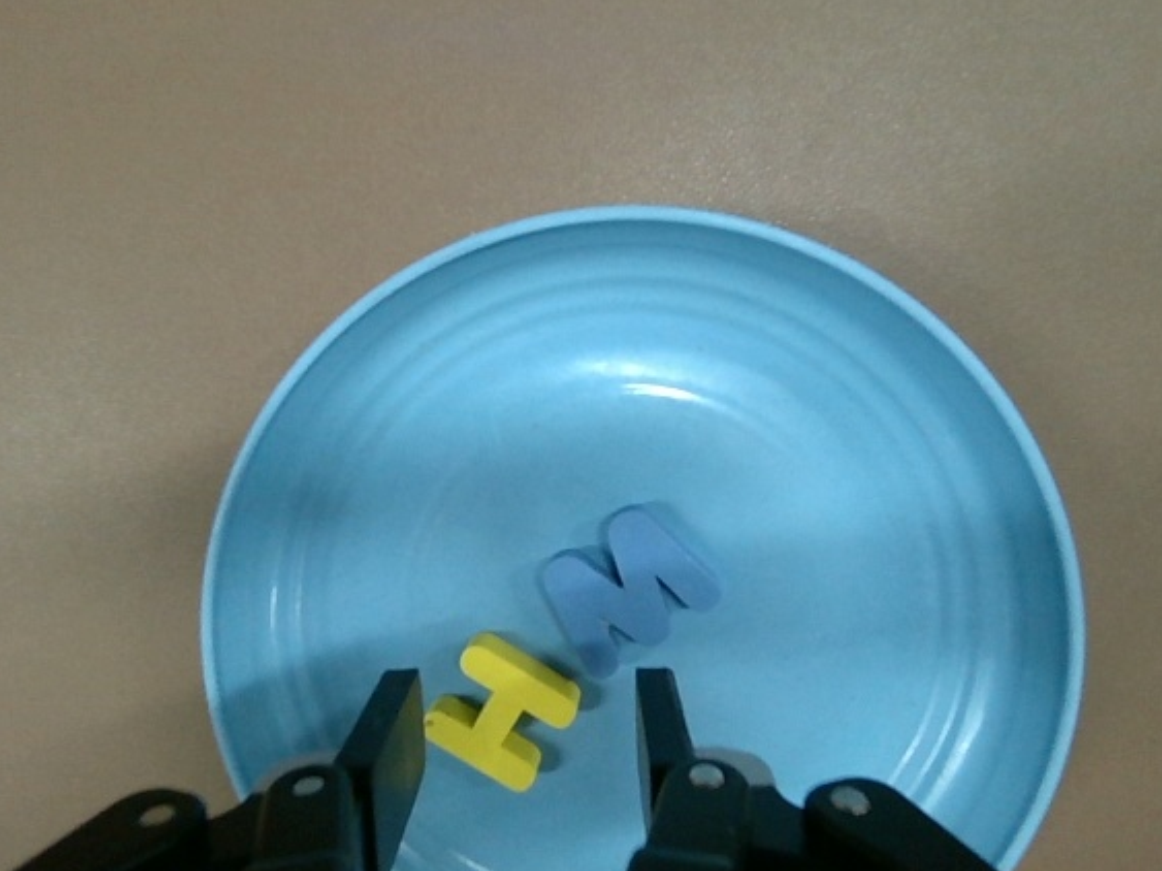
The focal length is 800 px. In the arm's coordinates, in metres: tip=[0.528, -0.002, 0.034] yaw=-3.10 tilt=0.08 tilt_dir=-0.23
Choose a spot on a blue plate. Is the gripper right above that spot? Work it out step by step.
Blue plate: at (564, 370)
Spot straight below the gripper: (545, 643)
Offset right in the image: about 0.007 m
Offset up in the image: about 0.068 m
Image right, in the arm's axes = (cos(yaw), sin(yaw)) = (cos(-3.10), sin(-3.10)) = (-0.999, -0.042)
Image up, in the arm's axes = (-sin(yaw), cos(yaw)) = (0.042, -0.999)
Move = offset right * image right + offset up * image up = 0.007 * (-0.999, -0.042) + 0.068 * (0.042, -0.999) = (-0.004, -0.068) m
Goal = tip + move = (0.528, -0.002) + (-0.004, -0.068) = (0.524, -0.070) m
Distance to move = sqrt((-0.004)^2 + (-0.068)^2) = 0.068 m
Lined up (within 0.02 m)? 0.068 >= 0.02, so no
